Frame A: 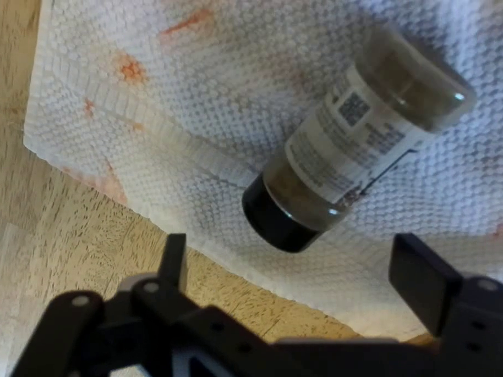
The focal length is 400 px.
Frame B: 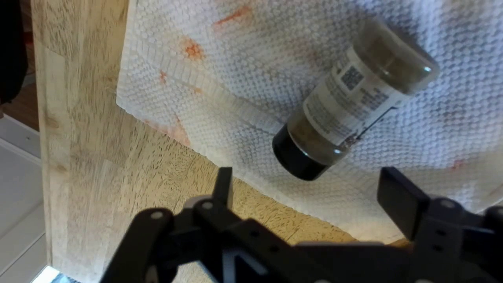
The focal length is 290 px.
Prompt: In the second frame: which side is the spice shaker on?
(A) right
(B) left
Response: (A) right

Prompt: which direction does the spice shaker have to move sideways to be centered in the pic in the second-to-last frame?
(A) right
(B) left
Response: (B) left

